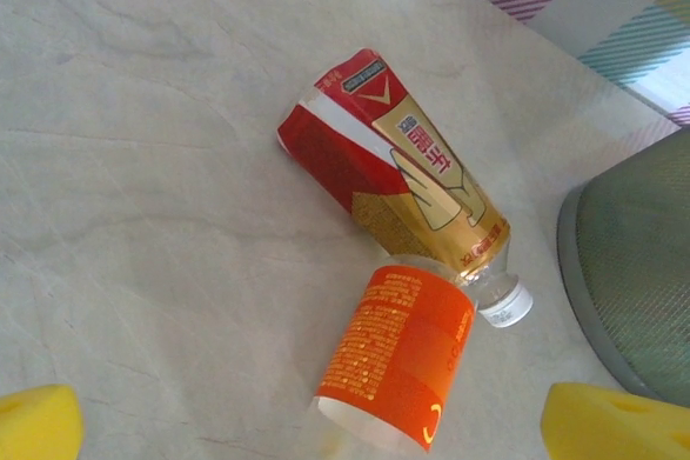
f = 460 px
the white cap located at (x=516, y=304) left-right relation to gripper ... Right
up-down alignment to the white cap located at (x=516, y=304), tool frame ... 0.083 meters down
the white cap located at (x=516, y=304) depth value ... 0.270 meters
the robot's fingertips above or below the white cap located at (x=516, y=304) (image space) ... Below
